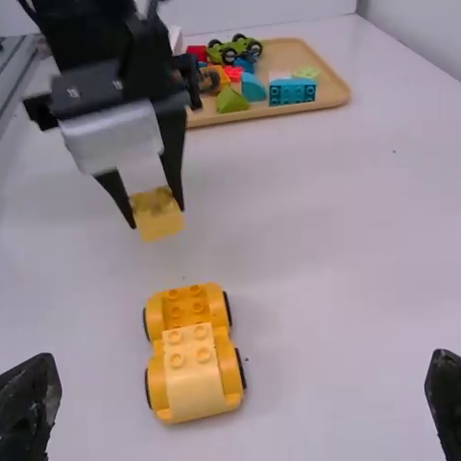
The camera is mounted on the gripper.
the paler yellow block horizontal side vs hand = left
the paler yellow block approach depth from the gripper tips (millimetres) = 93
